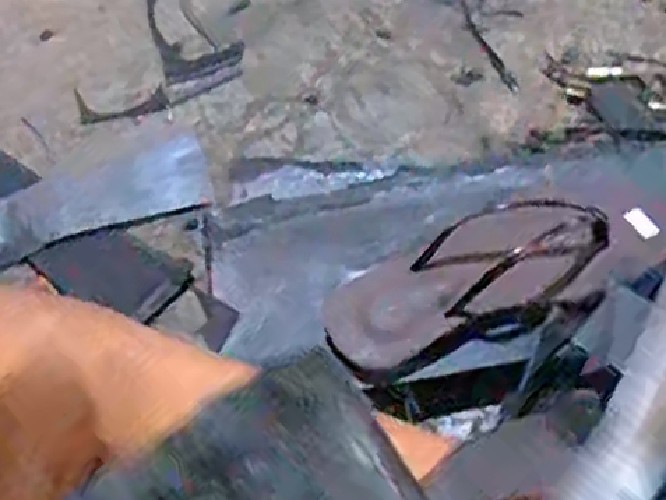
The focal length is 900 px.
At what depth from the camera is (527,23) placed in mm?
832

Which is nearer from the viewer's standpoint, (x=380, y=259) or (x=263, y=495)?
(x=263, y=495)

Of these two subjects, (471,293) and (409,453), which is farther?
(471,293)

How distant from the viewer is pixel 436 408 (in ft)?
1.95

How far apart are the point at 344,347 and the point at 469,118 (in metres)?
0.27

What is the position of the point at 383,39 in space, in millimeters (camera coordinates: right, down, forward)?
(45, -190, 818)

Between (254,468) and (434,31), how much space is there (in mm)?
599

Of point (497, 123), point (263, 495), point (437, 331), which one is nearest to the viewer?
point (263, 495)

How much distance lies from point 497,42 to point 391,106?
132 mm

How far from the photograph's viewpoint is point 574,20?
83.5cm

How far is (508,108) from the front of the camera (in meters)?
0.77

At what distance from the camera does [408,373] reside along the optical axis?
0.59 metres

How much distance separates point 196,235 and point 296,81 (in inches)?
6.95

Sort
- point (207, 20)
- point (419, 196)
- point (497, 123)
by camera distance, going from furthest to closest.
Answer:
point (207, 20) → point (497, 123) → point (419, 196)

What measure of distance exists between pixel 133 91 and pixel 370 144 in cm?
23.0

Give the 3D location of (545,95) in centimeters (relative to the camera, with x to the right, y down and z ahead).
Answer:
(18.3, -13.4, 79.0)

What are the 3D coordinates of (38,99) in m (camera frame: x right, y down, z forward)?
(-0.268, -0.137, 0.811)

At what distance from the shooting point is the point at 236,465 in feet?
0.99

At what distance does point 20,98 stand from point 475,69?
0.41 meters

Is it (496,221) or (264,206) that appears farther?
(264,206)

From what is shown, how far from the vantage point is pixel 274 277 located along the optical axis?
25.66 inches

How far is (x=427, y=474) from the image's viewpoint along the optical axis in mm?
456

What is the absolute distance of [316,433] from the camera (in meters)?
0.31
